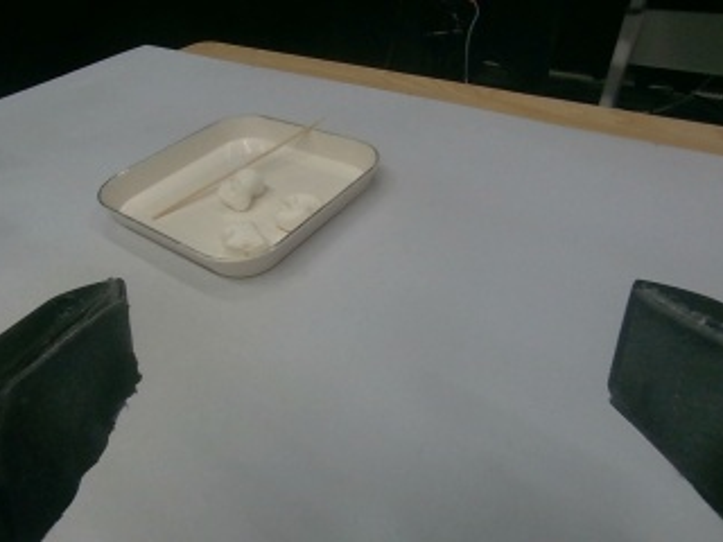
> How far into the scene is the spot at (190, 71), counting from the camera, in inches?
Around 20.9 inches.
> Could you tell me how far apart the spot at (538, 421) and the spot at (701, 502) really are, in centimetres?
Around 5.5 centimetres.
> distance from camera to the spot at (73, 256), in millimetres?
Around 288 millimetres.
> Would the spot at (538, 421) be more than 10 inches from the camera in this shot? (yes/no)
No.
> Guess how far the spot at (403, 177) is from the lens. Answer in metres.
Around 0.344 metres.
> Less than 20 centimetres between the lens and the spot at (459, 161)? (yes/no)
No.
